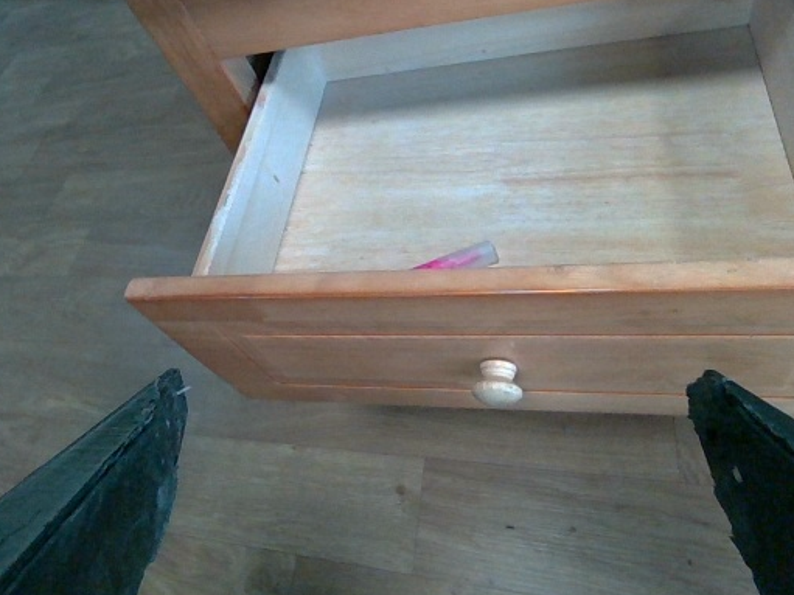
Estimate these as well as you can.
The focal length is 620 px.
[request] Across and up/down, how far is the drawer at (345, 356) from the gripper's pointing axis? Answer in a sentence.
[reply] To center the drawer at (345, 356) on the tool axis, the gripper moves 2.6 centimetres to the left and 15.4 centimetres down.
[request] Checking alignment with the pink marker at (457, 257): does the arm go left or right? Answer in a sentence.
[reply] I'm going with right.
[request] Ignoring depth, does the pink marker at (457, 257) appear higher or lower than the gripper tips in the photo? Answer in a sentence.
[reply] The pink marker at (457, 257) is higher in the photo.
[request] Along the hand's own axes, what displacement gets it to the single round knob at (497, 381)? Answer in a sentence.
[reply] The gripper should go 5.1 centimetres to the right, 14.1 centimetres down and 15.6 centimetres forward.
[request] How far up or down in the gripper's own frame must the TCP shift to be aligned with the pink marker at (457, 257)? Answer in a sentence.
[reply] The up/down move of the end effector in its own frame that lines it up with the pink marker at (457, 257) is 13.1 centimetres down.
